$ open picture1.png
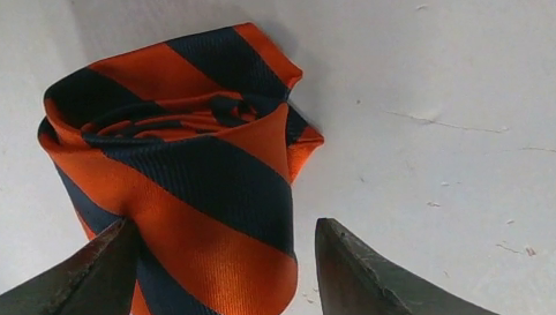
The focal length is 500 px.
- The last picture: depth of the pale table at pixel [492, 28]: 14cm.
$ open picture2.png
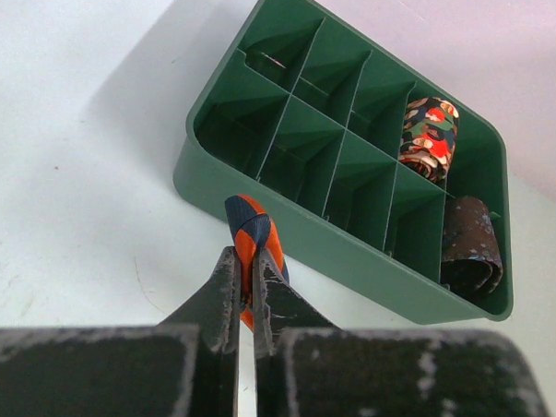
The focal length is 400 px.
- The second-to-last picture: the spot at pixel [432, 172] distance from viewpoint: 16cm.
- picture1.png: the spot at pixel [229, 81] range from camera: 16cm.
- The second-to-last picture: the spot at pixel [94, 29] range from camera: 19cm.
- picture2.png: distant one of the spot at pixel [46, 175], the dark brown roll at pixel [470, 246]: The dark brown roll at pixel [470, 246].
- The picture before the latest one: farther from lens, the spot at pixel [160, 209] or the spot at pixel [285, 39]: The spot at pixel [285, 39].
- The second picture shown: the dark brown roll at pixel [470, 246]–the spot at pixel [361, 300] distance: 11cm.
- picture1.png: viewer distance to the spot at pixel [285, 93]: 16cm.
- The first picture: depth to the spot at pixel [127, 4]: 18cm.
